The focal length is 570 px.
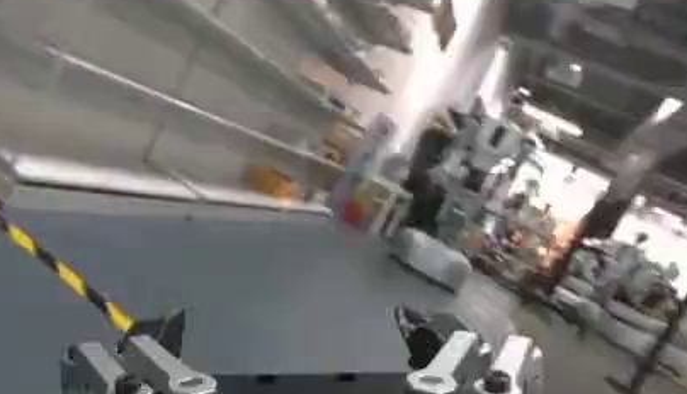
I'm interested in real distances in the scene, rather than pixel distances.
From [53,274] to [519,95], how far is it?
686.0cm

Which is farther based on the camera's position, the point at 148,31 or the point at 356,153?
the point at 356,153

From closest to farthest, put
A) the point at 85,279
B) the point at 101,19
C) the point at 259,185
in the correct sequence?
the point at 85,279, the point at 101,19, the point at 259,185

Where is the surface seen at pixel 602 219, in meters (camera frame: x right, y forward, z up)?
(2.179, 5.102, -0.193)

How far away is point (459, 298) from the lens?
14.083ft

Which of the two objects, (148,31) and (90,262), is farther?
(148,31)

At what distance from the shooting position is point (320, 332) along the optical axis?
1825mm

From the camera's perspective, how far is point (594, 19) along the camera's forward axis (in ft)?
20.182

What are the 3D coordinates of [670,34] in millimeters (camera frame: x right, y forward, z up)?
(3119, 5818, 1566)

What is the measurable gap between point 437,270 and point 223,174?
1858mm

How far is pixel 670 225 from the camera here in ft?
23.305

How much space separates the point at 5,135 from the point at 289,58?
1.692 meters

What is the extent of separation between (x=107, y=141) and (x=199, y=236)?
0.530 metres

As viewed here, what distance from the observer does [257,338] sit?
1.479 m

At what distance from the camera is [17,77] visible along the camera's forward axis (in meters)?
1.633

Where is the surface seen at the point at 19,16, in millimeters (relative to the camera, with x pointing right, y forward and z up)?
(-956, 1540, 535)

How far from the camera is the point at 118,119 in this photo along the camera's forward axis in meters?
2.138

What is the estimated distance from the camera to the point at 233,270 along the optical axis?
1.969 meters

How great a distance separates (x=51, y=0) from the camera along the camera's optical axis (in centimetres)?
161.8

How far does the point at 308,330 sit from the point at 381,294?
1261 millimetres

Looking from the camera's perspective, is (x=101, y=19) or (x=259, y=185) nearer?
(x=101, y=19)

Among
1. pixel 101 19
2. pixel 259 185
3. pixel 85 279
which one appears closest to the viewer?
pixel 85 279

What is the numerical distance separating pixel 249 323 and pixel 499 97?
20.820 feet
